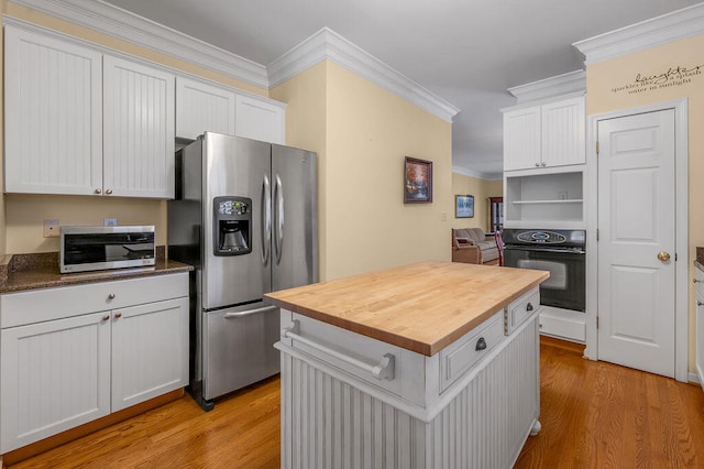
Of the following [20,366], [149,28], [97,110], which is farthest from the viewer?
[149,28]

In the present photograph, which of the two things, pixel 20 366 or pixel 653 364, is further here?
pixel 653 364

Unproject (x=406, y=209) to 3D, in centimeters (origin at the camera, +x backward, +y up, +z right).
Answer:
(-366, 27, 60)

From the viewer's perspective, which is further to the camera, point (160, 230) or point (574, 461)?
point (160, 230)

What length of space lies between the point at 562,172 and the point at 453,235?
4.74 meters

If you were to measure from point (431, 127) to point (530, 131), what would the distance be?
3.78 ft

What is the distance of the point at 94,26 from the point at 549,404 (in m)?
4.05

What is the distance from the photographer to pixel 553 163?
3143mm

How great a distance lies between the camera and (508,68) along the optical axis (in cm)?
326

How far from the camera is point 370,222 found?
10.5 ft

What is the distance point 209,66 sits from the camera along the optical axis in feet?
9.58

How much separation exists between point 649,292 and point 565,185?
4.40ft

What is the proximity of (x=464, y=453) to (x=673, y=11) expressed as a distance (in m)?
3.27

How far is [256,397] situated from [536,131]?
3.43m

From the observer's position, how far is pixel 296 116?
3037mm

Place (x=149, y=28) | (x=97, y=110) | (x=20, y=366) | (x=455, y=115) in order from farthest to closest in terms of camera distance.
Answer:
(x=455, y=115), (x=149, y=28), (x=97, y=110), (x=20, y=366)

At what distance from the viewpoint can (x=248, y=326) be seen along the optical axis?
2352 millimetres

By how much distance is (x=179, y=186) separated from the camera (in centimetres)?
247

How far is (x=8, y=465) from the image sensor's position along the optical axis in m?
1.65

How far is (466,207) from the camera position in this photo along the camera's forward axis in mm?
10070

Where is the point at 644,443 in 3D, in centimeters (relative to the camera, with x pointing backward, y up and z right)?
(-178, -112, 157)

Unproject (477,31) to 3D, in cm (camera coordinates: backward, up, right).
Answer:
(-264, 162, 101)

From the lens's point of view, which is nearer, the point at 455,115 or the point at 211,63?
the point at 211,63
